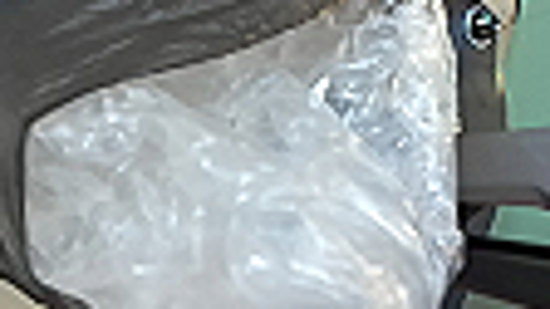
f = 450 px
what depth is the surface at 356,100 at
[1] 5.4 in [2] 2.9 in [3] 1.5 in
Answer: 1
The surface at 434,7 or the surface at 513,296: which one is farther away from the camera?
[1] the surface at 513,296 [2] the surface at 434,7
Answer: 1
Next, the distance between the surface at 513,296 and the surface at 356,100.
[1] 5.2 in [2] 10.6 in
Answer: 1
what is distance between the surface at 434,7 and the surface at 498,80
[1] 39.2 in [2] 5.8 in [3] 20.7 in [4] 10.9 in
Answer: 3
